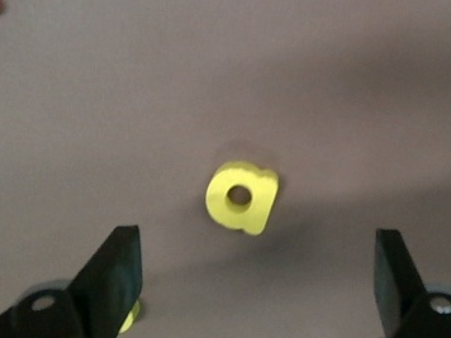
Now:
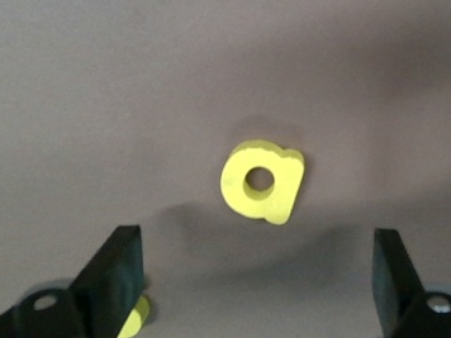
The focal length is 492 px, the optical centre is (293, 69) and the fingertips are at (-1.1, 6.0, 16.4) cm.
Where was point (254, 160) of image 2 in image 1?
[234, 178]
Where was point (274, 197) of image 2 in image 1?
[251, 211]
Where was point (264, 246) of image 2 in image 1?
[242, 252]
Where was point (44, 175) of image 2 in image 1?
[50, 187]
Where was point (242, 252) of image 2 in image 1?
[224, 257]
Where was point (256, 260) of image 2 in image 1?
[236, 264]
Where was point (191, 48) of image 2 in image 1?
[185, 80]
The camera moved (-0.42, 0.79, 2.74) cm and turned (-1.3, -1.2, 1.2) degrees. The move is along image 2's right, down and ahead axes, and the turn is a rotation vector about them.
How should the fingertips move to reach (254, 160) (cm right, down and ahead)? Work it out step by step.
In image 1: (234, 178)
Lens distortion: small
Without the rotation = (234, 178) rotated by (1.3, 1.2, -1.2) degrees = (247, 167)
Parallax in x = 247 - 254 = -7 px, too small to triangulate
Depth: about 15.6 cm
Right of the camera = (x - centre x) * depth / focal length = (254 - 293) * 15.6 / 492 = -1.2 cm
Down from the camera = (y - centre y) * depth / focal length = (160 - 69) * 15.6 / 492 = 2.9 cm
From the fingertips = (right, down, depth) - fingertips = (-1.2, 2.9, 15.6) - (-1.1, 6.0, 16.4) = (-0.1, -3.1, -0.8) cm
Would the fingertips close on that exact spot? no
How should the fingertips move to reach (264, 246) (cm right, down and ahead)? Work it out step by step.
In image 1: (242, 252)
Lens distortion: small
Without the rotation = (242, 252) rotated by (1.3, 1.2, -1.2) degrees = (256, 240)
Parallax in x = 256 - 264 = -8 px, too small to triangulate
Depth: about 17.0 cm
Right of the camera = (x - centre x) * depth / focal length = (264 - 293) * 17.0 / 492 = -1.0 cm
Down from the camera = (y - centre y) * depth / focal length = (246 - 69) * 17.0 / 492 = 6.1 cm
From the fingertips = (right, down, depth) - fingertips = (-1.0, 6.1, 17.0) - (-1.1, 6.0, 16.4) = (0.1, 0.1, 0.6) cm
Would the fingertips close on that exact spot? maybe
